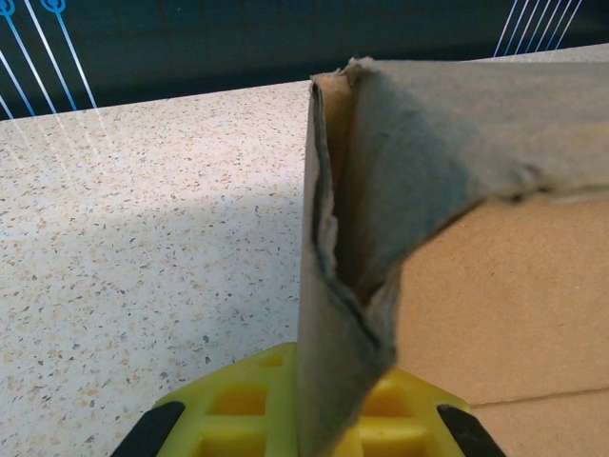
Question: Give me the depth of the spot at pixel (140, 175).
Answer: 289 mm

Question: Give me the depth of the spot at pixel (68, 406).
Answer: 175 mm

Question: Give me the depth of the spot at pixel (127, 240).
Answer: 245 mm

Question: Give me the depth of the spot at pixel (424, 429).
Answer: 56 mm

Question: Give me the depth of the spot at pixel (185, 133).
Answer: 329 mm

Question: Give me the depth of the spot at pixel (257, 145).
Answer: 323 mm

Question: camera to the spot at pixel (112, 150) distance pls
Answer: 309 mm

